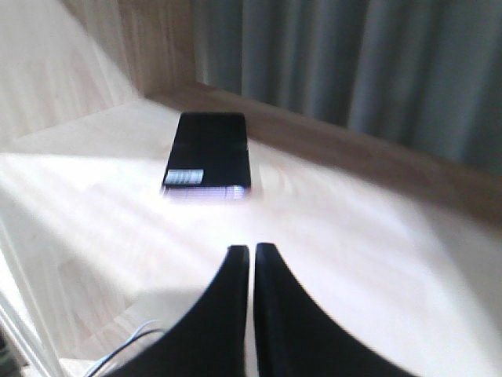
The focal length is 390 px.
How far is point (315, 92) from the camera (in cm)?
55.0
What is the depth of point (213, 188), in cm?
32.3
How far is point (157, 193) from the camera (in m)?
0.332
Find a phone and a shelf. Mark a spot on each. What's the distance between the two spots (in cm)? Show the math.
Phone: at (208, 151), depth ≈ 38.1 cm
Shelf: at (376, 260), depth ≈ 26.3 cm
Gap in the image plane ≈ 15.0 cm
Depth gap = 38.1 - 26.3 = 11.8 cm
Total distance = √(gap in the image plane² + depth gap²) = √(15.0² + 11.8²) = 19.1 cm
